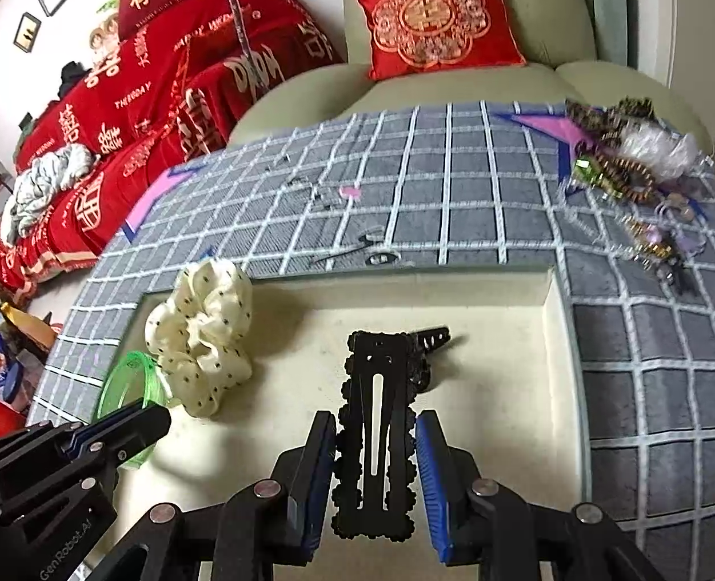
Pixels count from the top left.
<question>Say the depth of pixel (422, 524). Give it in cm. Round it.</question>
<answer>13</answer>
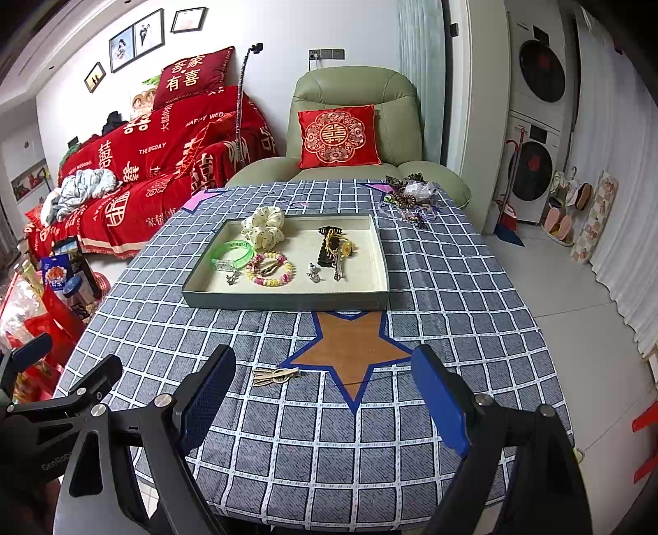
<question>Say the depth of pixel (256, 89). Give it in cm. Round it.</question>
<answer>144</answer>
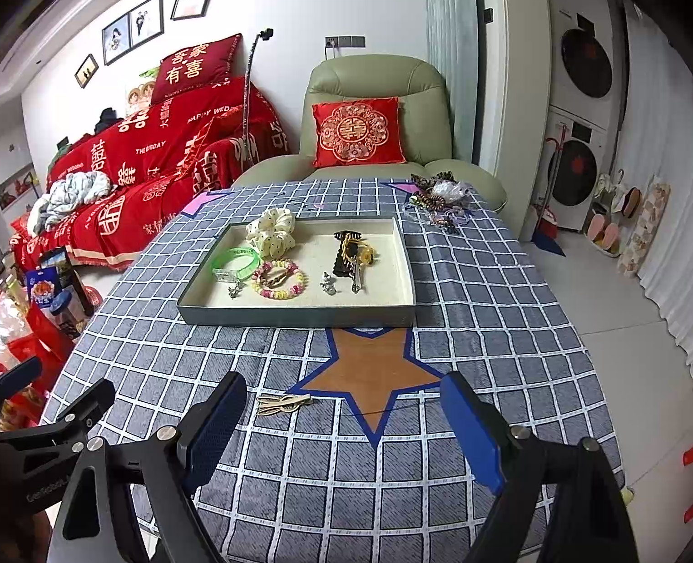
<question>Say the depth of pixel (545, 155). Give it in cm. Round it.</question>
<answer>117</answer>
